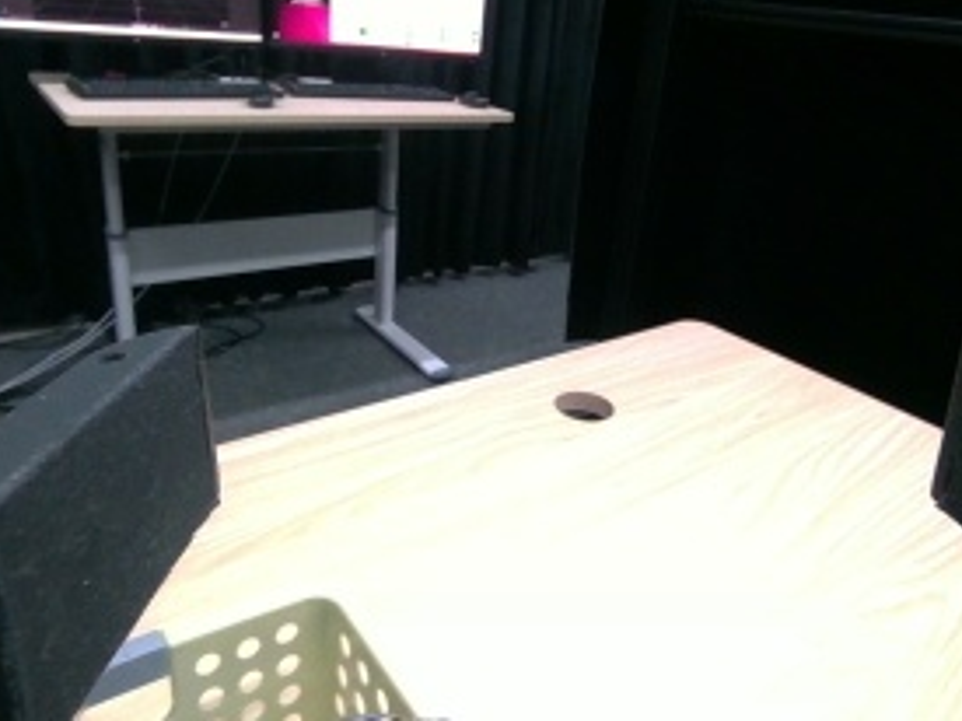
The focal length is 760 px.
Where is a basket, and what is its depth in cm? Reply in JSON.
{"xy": [281, 666], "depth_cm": 29.7}
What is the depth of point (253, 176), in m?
2.221
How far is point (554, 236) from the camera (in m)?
3.078
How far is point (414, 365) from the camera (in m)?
2.187
